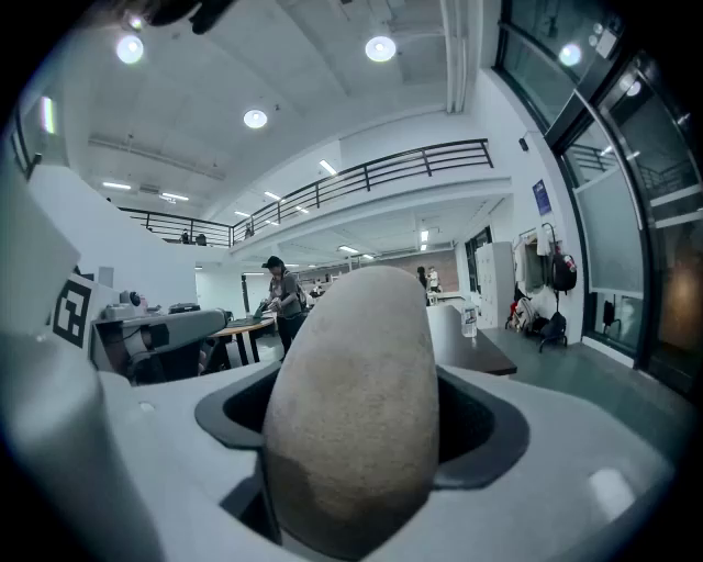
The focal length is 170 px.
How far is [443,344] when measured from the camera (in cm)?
69.9

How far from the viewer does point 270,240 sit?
4196mm

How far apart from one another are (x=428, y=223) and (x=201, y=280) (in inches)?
314.45

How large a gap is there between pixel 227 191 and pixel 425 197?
6788 millimetres

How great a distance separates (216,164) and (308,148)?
3.253 meters

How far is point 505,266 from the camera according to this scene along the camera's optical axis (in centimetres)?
259.8

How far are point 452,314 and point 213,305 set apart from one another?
24.074ft

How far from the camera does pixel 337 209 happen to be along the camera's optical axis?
330.9 centimetres

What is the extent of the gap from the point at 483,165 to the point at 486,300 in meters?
2.924

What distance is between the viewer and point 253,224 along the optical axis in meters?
4.876

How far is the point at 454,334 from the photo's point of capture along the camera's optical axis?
796 millimetres

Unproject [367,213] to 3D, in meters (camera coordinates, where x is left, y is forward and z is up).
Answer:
(-0.288, 3.165, 1.368)

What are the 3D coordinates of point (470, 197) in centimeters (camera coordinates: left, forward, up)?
(-210.7, 241.4, 152.2)

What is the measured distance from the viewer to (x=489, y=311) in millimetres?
3076

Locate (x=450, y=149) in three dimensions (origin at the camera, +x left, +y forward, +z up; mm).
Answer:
(-2035, 2607, 2751)

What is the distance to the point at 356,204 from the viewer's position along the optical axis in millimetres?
3174

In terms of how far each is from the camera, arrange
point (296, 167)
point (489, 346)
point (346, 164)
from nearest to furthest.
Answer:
1. point (489, 346)
2. point (346, 164)
3. point (296, 167)

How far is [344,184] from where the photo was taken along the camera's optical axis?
141.09 inches

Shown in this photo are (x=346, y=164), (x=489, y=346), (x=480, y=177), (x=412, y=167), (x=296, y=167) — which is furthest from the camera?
(x=296, y=167)

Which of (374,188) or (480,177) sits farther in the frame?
(374,188)

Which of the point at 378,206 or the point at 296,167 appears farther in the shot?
the point at 296,167

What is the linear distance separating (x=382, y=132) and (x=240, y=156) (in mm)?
4285

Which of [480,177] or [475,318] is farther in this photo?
[480,177]
